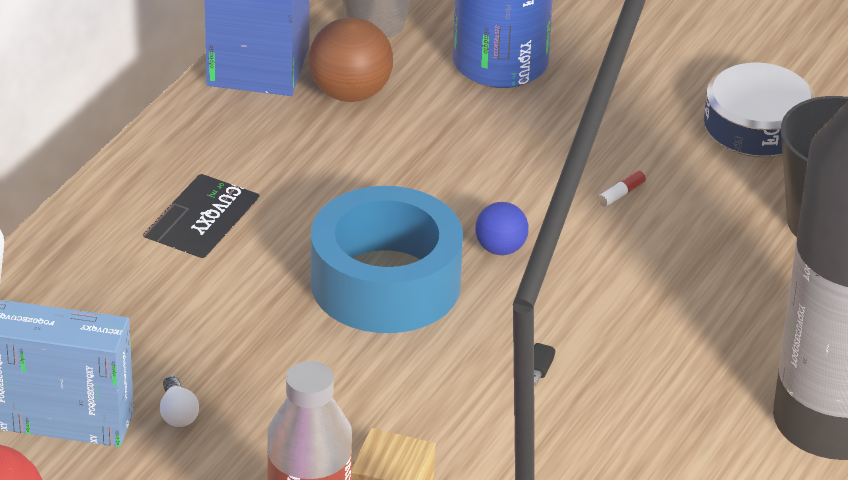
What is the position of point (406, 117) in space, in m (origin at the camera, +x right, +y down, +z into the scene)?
(-0.014, -0.097, 2.341)

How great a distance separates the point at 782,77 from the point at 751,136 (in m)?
0.07

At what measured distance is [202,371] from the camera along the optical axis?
2107 millimetres

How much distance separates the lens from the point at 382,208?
2.19 metres

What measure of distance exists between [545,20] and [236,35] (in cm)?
24.4

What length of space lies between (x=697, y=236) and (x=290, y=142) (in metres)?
0.33

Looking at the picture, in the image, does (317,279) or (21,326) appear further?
(317,279)

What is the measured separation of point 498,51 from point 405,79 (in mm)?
84

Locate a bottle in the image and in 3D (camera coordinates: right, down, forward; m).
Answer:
(309, 429), at (-0.072, 0.120, 1.877)

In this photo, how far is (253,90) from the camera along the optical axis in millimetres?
2360

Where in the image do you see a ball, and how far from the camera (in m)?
(351, 59), 2.309 m

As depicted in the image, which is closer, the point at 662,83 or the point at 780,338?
the point at 780,338

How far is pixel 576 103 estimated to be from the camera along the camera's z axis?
2.36 m

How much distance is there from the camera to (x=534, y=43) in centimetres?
235.0

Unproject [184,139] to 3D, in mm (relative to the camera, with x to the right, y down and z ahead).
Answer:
(-187, -78, 2312)

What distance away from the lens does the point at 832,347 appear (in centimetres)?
199.3

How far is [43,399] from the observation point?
6.653 feet

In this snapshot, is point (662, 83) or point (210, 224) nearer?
point (210, 224)

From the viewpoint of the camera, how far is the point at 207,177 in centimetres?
227.5
